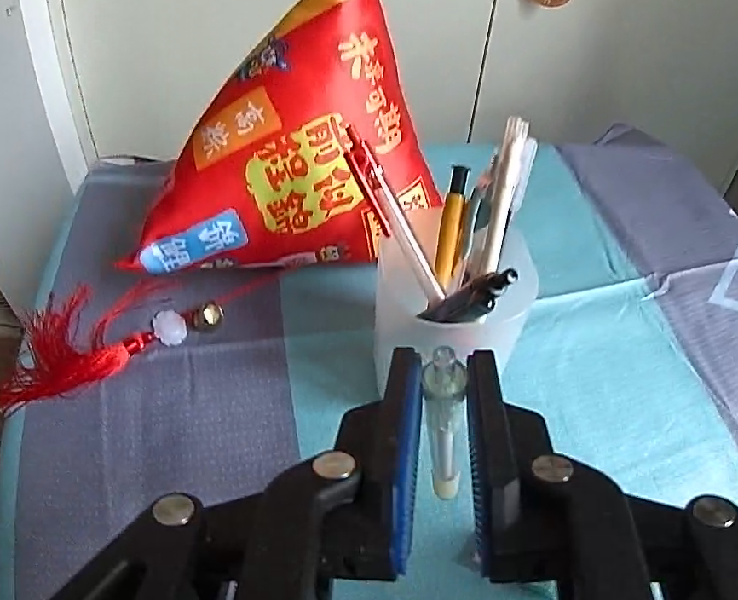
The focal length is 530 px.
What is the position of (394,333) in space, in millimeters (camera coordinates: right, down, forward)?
(11, 15, 229)

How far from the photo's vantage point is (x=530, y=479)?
78mm

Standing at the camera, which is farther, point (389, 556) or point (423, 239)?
point (423, 239)

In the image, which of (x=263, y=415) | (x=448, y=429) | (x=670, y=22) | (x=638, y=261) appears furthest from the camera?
(x=670, y=22)

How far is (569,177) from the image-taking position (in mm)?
418

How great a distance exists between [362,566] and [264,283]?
273 millimetres

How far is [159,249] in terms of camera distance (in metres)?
0.26

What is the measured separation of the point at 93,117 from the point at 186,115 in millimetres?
133

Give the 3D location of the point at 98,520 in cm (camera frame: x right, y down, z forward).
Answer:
(-14.3, 11.6, 22.8)

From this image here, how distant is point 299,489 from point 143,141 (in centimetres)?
66.4

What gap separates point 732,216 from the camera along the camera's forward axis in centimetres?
39.3

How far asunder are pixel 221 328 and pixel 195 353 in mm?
23

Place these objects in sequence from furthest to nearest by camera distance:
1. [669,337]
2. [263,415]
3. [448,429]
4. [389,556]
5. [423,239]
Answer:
[669,337]
[263,415]
[423,239]
[448,429]
[389,556]

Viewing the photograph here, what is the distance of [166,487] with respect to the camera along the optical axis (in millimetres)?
246

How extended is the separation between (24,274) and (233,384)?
25.33 inches

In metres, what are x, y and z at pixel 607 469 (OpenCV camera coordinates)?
(0.127, 0.097, 0.257)

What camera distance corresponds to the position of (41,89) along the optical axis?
486 millimetres

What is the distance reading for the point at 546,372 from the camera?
29.8 cm

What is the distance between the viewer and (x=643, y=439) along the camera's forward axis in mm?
267

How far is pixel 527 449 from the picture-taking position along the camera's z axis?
8.7 cm

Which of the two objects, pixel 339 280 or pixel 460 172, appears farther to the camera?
pixel 339 280

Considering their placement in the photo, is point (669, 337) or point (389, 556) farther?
point (669, 337)

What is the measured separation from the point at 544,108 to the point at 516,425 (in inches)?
25.95
